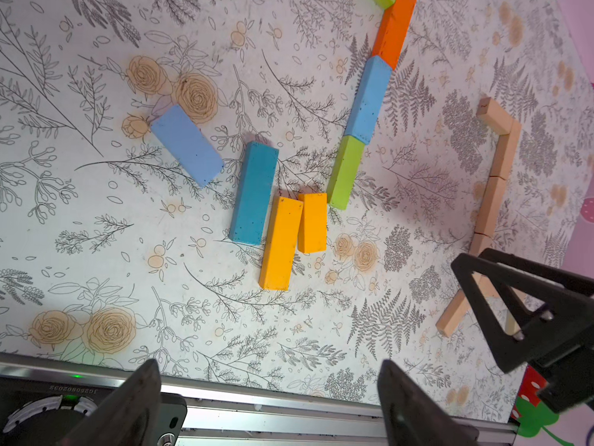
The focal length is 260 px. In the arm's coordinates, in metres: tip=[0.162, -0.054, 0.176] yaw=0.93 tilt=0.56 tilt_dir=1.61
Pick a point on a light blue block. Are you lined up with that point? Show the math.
Light blue block: at (375, 77)
Spot straight below the gripper: (193, 258)
Gap right in the picture ≈ 0.199 m
Gap up in the picture ≈ 0.172 m
Picture right, in the arm's axes = (cos(yaw), sin(yaw)) = (cos(0.93), sin(0.93)) = (0.598, 0.802)
Picture up, in the arm's axes = (-sin(yaw), cos(yaw)) = (-0.802, 0.598)
Move = gap right × picture right + gap up × picture up = 0.199 × (0.598, 0.802) + 0.172 × (-0.802, 0.598) = (-0.019, 0.262) m
Goal = tip + move = (0.162, -0.054) + (-0.019, 0.262) = (0.143, 0.208) m
Length of the move = √((-0.019)² + 0.262²) = 0.263 m
Lined up (within 0.02 m)? 0.263 ≥ 0.02, so no
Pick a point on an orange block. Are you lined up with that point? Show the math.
Orange block: at (396, 17)
Spot straight below the gripper: (193, 258)
Gap right in the picture ≈ 0.225 m
Gap up in the picture ≈ 0.235 m
Picture right, in the arm's axes = (cos(yaw), sin(yaw)) = (cos(0.93), sin(0.93)) = (0.598, 0.802)
Picture up, in the arm's axes = (-sin(yaw), cos(yaw)) = (-0.802, 0.598)
Move = gap right × picture right + gap up × picture up = 0.225 × (0.598, 0.802) + 0.235 × (-0.802, 0.598) = (-0.054, 0.321) m
Goal = tip + move = (0.162, -0.054) + (-0.054, 0.321) = (0.108, 0.267) m
Length of the move = √((-0.054)² + 0.321²) = 0.326 m
Lined up (within 0.02 m)? 0.326 ≥ 0.02, so no
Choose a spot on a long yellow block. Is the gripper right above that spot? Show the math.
Long yellow block: at (287, 208)
Spot straight below the gripper: (193, 258)
Gap right in the picture ≈ 0.090 m
Gap up in the picture ≈ 0.040 m
Picture right, in the arm's axes = (cos(yaw), sin(yaw)) = (cos(0.93), sin(0.93)) = (0.598, 0.802)
Picture up, in the arm's axes = (-sin(yaw), cos(yaw)) = (-0.802, 0.598)
Move = gap right × picture right + gap up × picture up = 0.090 × (0.598, 0.802) + 0.040 × (-0.802, 0.598) = (0.022, 0.096) m
Goal = tip + move = (0.162, -0.054) + (0.022, 0.096) = (0.184, 0.042) m
Length of the move = √(0.022² + 0.096²) = 0.098 m
Lined up (within 0.02 m)? 0.098 ≥ 0.02, so no
